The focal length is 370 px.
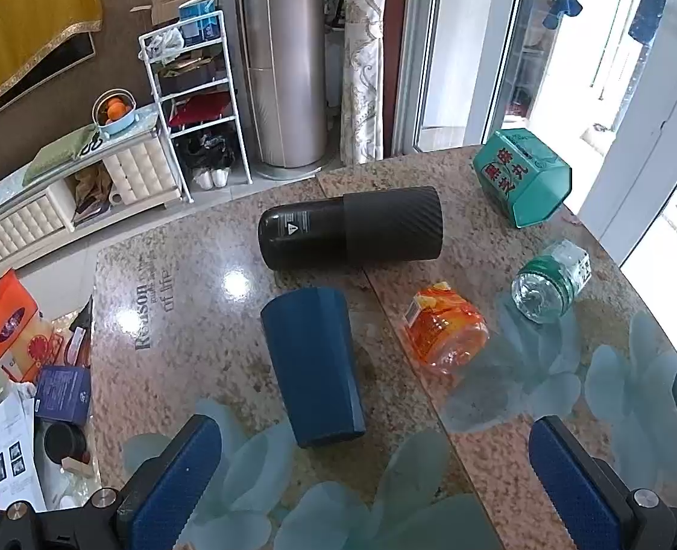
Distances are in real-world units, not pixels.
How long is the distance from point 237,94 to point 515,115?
4.708ft

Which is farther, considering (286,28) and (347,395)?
(286,28)

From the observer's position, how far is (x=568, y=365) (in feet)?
1.020

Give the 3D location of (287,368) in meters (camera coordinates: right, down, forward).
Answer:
(-0.038, 0.068, 0.264)

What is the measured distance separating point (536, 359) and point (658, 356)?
179 mm

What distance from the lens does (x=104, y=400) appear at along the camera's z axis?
0.308 meters

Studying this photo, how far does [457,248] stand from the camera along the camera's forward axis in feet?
1.336

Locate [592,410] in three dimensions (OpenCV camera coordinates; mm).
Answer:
(243, 127, 278)

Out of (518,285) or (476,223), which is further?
(476,223)

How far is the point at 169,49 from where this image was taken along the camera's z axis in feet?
3.626

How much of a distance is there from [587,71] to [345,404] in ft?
8.029

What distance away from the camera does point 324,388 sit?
0.256 m

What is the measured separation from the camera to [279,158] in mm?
1661

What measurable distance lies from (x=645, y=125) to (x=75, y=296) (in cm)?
200.4

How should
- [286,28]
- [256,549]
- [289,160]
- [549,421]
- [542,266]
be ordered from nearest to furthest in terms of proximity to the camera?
[549,421] < [256,549] < [542,266] < [286,28] < [289,160]

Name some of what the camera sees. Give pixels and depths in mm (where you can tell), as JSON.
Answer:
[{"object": "blue cup", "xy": [311, 366], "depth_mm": 263}, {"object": "clear green bottle", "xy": [550, 289]}, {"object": "stone table", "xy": [178, 298], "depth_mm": 380}, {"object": "black tumbler", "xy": [351, 229], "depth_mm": 340}, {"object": "green tin", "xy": [521, 178], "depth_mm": 372}, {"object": "orange jar", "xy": [444, 328], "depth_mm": 274}]

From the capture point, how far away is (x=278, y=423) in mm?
295

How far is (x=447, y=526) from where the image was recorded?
0.232m
